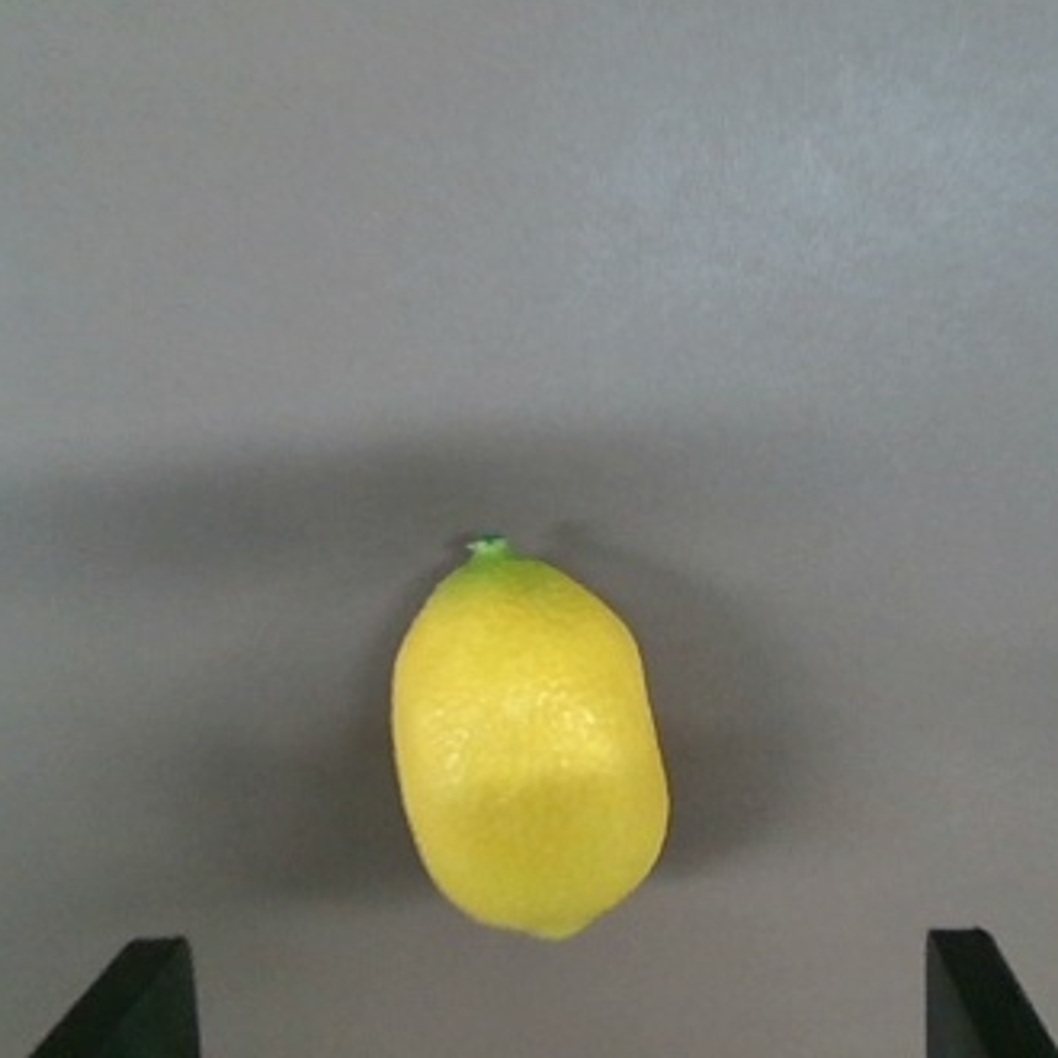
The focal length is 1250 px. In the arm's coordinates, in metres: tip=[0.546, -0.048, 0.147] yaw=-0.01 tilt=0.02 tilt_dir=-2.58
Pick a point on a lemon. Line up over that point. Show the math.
Lemon: at (520, 716)
Going straight down, the gripper lands at: (598, 712)
Gap right in the image ≈ -0.017 m
Gap up in the image ≈ 0.000 m
Image right, in the arm's axes = (cos(yaw), sin(yaw)) = (cos(-0.01), sin(-0.01)) = (1.000, -0.010)
Image up, in the arm's axes = (-sin(yaw), cos(yaw)) = (0.010, 1.000)
Move = gap right · image right + gap up · image up = -0.017 · (1.000, -0.010) + 0.000 · (0.010, 1.000) = (-0.017, 0.000) m
Goal = tip + move = (0.546, -0.048) + (-0.017, 0.000) = (0.529, -0.048) m
Length of the move = √((-0.017)² + 0.000²) = 0.017 m
Lined up before moving (within 0.02 m)? 0.017 < 0.02, so yes
